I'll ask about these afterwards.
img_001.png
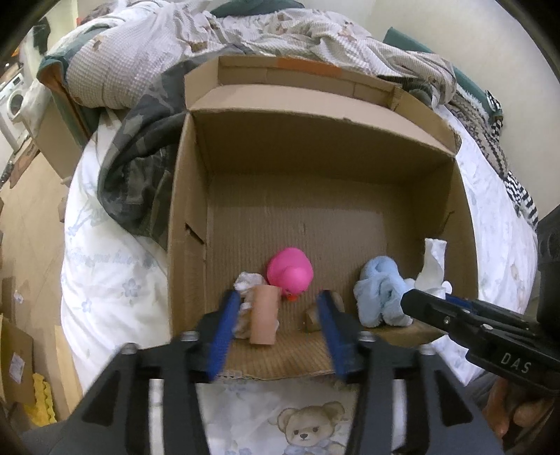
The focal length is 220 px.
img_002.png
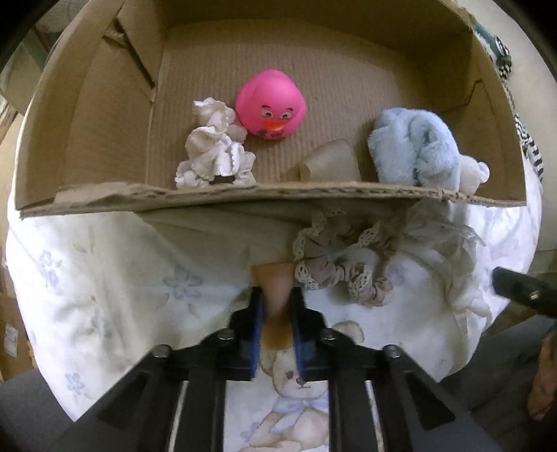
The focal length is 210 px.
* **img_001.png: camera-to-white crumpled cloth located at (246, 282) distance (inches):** 8
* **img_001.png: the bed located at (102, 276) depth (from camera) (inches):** 7
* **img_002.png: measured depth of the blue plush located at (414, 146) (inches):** 4
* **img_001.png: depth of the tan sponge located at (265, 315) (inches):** 7
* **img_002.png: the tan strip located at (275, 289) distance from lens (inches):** 5
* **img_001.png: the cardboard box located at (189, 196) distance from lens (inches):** 6
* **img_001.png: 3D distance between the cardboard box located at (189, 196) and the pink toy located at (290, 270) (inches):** 4
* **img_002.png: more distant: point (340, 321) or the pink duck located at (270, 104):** point (340, 321)
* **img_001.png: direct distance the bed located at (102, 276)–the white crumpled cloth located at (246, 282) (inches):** 7
